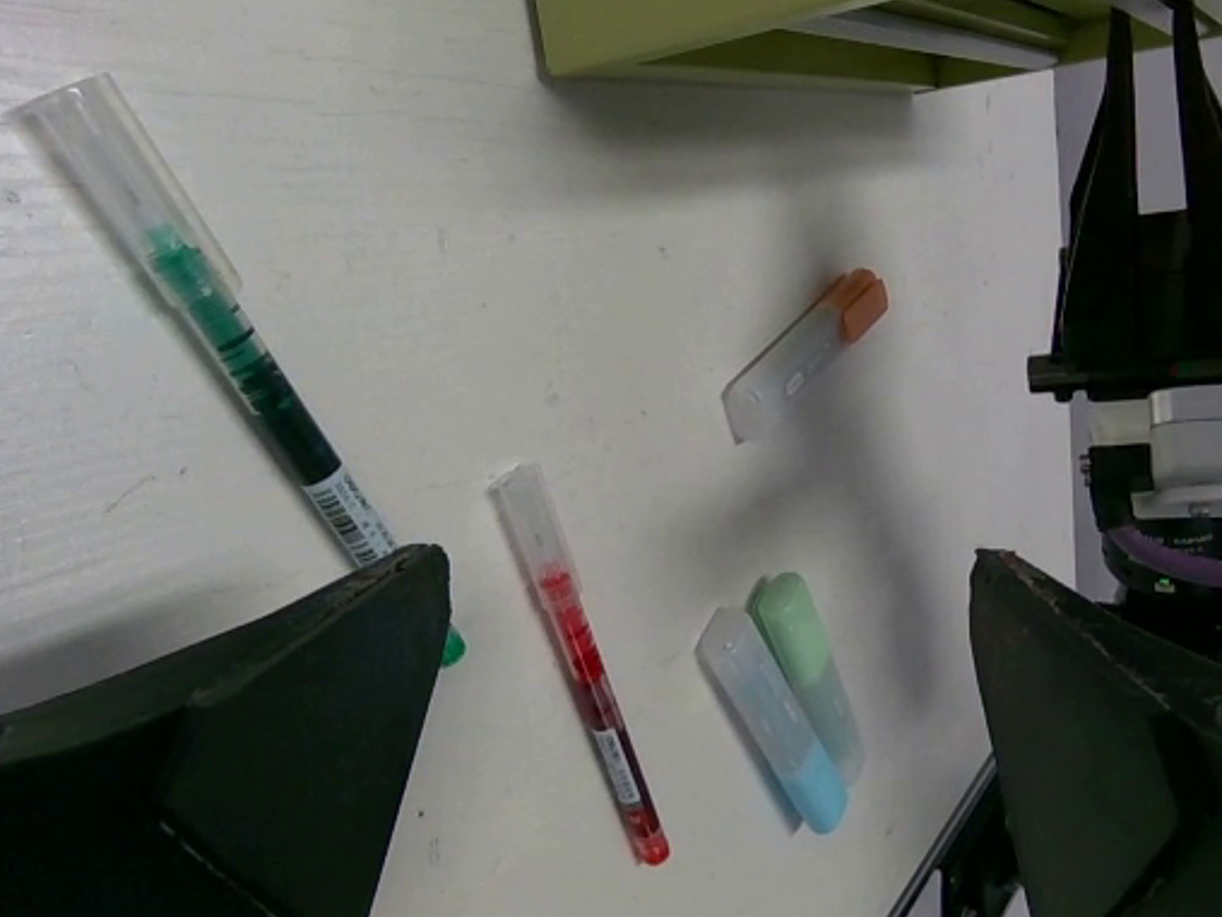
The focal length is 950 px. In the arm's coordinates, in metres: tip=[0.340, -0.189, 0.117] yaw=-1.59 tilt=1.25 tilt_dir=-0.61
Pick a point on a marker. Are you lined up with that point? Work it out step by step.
Marker: pixel (85, 121)
Where the gripper would land, going straight down: (307, 545)
Gap right in the image ≈ -0.048 m
Gap up in the image ≈ 0.074 m
Image right, in the arm's axes = (cos(yaw), sin(yaw)) = (cos(-1.59), sin(-1.59)) = (-0.019, -1.000)
Image up, in the arm's axes = (-sin(yaw), cos(yaw)) = (1.000, -0.019)
Move = gap right * image right + gap up * image up = -0.048 * (-0.019, -1.000) + 0.074 * (1.000, -0.019) = (0.075, 0.047) m
Goal = tip + move = (0.340, -0.189) + (0.075, 0.047) = (0.415, -0.142) m
Length of the move = sqrt(0.075^2 + 0.047^2) = 0.089 m
Lined up (within 0.02 m)? 0.089 >= 0.02, so no
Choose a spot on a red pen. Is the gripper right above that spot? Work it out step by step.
Red pen: pixel (523, 499)
Where the gripper would land, going straight down: (307, 545)
Gap right in the image ≈ 0.060 m
Gap up in the image ≈ 0.009 m
Image right, in the arm's axes = (cos(yaw), sin(yaw)) = (cos(-1.59), sin(-1.59)) = (-0.019, -1.000)
Image up, in the arm's axes = (-sin(yaw), cos(yaw)) = (1.000, -0.019)
Move = gap right * image right + gap up * image up = 0.060 * (-0.019, -1.000) + 0.009 * (1.000, -0.019) = (0.008, -0.060) m
Goal = tip + move = (0.340, -0.189) + (0.008, -0.060) = (0.348, -0.249) m
Length of the move = sqrt(0.008^2 + (-0.060)^2) = 0.061 m
Lined up (within 0.02 m)? 0.061 >= 0.02, so no
